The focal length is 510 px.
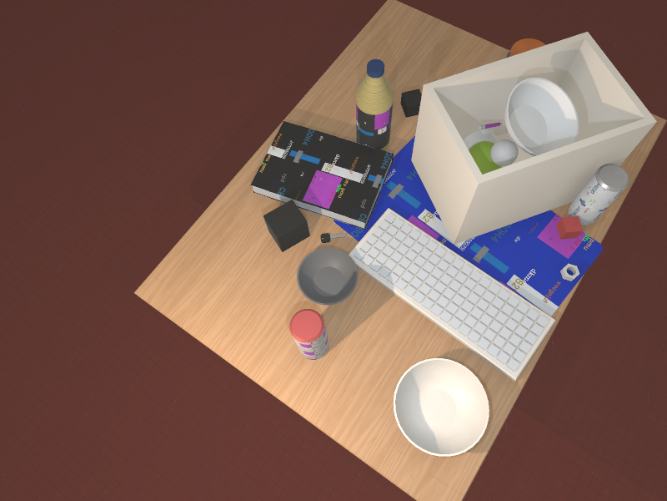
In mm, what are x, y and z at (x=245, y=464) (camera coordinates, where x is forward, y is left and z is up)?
(1619, 277, -674)

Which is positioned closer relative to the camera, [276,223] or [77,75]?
[276,223]

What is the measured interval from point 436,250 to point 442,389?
0.815ft

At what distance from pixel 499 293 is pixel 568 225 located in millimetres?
183

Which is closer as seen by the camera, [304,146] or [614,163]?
[614,163]

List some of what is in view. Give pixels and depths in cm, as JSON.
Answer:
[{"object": "bowl", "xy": [540, 116], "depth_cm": 86.8}, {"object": "ball", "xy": [504, 152], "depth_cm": 81.6}, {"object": "bottle", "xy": [374, 107], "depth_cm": 91.5}, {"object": "book", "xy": [323, 174], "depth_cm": 100.3}]

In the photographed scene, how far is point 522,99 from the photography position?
854 mm

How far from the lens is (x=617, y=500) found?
152.9 cm

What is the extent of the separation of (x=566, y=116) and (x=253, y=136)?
1474 mm

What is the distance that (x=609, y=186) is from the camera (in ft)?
2.774

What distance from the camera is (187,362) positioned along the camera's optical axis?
175.7 centimetres

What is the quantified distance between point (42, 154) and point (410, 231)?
5.999 ft

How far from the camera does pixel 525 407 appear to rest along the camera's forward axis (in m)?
1.647

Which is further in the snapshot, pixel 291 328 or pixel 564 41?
pixel 564 41

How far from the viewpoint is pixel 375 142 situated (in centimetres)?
101.2

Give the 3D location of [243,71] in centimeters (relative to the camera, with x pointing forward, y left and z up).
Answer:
(225.9, 39.8, 78.6)

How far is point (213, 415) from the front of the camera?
1683mm

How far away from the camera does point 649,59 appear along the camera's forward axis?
7.140 ft
